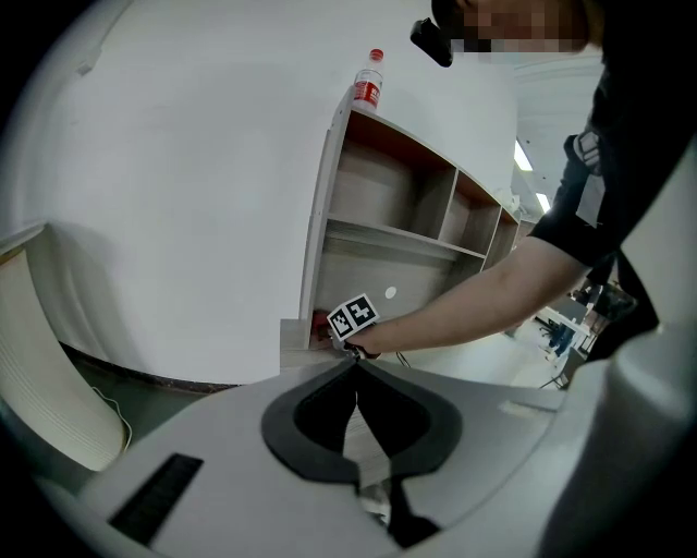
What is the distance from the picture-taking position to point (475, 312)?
19.1 centimetres

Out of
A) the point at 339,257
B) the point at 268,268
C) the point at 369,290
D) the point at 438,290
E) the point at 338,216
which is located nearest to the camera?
the point at 338,216

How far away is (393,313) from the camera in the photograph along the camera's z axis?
66.4 cm

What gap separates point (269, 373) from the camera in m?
0.574

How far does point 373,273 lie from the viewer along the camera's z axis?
54.6 cm

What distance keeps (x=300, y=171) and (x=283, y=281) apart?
0.301 meters

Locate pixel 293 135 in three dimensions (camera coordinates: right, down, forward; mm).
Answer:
(-140, -348, 314)

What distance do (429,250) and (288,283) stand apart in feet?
1.667

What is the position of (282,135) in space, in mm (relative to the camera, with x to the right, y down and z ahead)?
(-165, -345, 306)

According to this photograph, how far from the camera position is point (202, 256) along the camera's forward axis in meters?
0.349

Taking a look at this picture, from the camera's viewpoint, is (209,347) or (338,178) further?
(209,347)

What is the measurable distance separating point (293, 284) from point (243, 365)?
1.317ft

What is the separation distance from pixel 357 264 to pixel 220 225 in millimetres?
401

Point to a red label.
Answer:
[367, 94]

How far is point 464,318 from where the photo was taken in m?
0.202

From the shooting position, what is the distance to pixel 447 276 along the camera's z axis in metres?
0.689

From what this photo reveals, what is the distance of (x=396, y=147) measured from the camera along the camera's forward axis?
34.5cm
